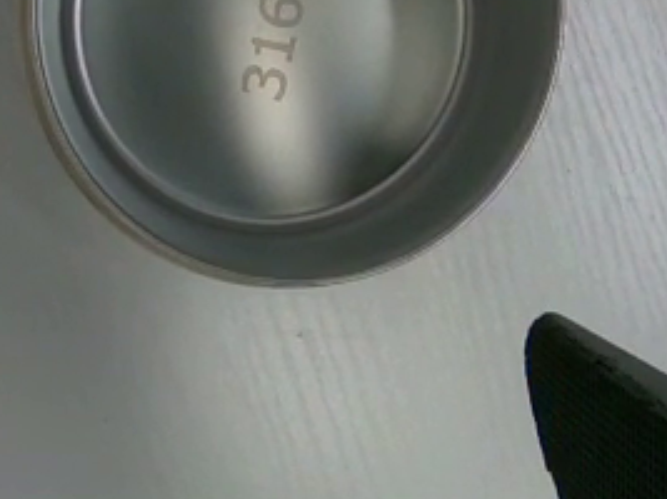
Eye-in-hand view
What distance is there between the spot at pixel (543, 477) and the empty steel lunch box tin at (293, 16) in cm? The 3D distance between the spot at pixel (543, 477) and the empty steel lunch box tin at (293, 16) comes to 14.7 centimetres.
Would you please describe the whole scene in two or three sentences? A round, shiny metal container sits on a pale surface with a faint wood-grain pattern, and it is cut off by the top edge of the photo. The number 316 is marked on its bottom. A dark, textured object, likely part of the gripper, reaches in from the lower right corner.
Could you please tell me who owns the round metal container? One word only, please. Unknown
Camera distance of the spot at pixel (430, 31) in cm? The estimated depth of the spot at pixel (430, 31) from the camera is 24.6 centimetres.
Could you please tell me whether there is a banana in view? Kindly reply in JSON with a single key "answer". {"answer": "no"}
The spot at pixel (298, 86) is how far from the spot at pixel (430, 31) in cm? The vector from the spot at pixel (430, 31) to the spot at pixel (298, 86) has a length of 3.6 centimetres.
